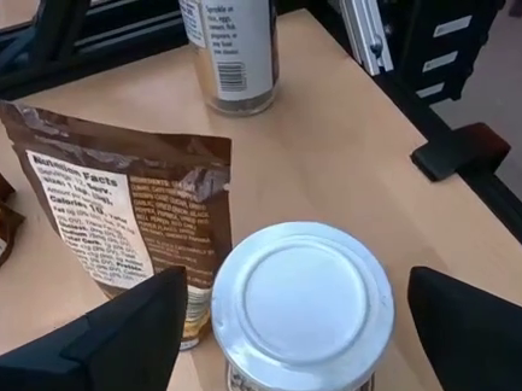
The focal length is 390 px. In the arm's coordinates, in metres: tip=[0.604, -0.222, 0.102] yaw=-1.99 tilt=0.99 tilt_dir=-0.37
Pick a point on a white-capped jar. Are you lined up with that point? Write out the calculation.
White-capped jar: at (303, 307)
Spot straight below the gripper: (297, 289)
Gap right in the picture ≈ 0.000 m
Gap up in the picture ≈ -0.011 m
Picture right, in the arm's axes = (cos(yaw), sin(yaw)) = (cos(-1.99), sin(-1.99)) = (-0.407, -0.913)
Picture up, in the arm's axes = (-sin(yaw), cos(yaw)) = (0.913, -0.407)
Move = gap right * picture right + gap up * picture up = 0.000 * (-0.407, -0.913) + (-0.011) * (0.913, -0.407) = (-0.010, 0.004) m
Target = tip + move = (0.604, -0.222) + (-0.010, 0.004) = (0.594, -0.218) m
Length of the move = sqrt((-0.010)^2 + 0.004^2) = 0.011 m
Lined up (within 0.02 m)? 0.011 < 0.02, so yes
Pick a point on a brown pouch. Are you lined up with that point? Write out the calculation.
Brown pouch: at (133, 217)
Spot straight below the gripper: (297, 289)
Gap right in the picture ≈ -0.054 m
Gap up in the picture ≈ 0.031 m
Picture right, in the arm's axes = (cos(yaw), sin(yaw)) = (cos(-1.99), sin(-1.99)) = (-0.407, -0.913)
Picture up, in the arm's axes = (-sin(yaw), cos(yaw)) = (0.913, -0.407)
Move = gap right * picture right + gap up * picture up = -0.054 * (-0.407, -0.913) + 0.031 * (0.913, -0.407) = (0.050, 0.037) m
Target = tip + move = (0.604, -0.222) + (0.050, 0.037) = (0.654, -0.185) m
Length of the move = sqrt(0.050^2 + 0.037^2) = 0.062 m
Lined up (within 0.02 m)? 0.062 >= 0.02, so no
